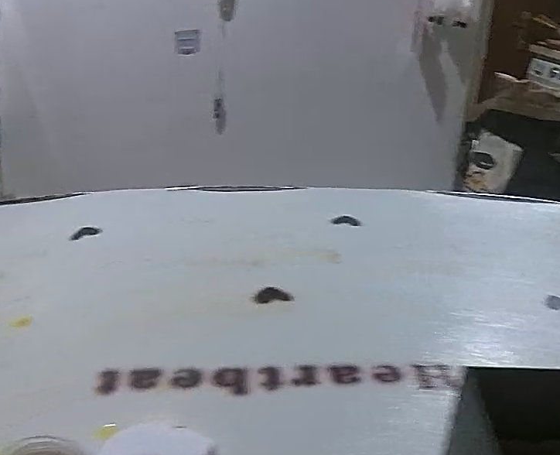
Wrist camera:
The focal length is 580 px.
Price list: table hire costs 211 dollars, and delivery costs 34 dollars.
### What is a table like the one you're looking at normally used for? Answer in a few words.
Holding things or working on

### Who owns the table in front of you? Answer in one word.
Unknown

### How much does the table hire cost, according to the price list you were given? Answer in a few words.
211 dollars

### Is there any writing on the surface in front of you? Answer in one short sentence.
Yes, there is dark lettering printed on it, and it appears upside down.

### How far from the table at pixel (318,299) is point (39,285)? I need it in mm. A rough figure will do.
227 mm

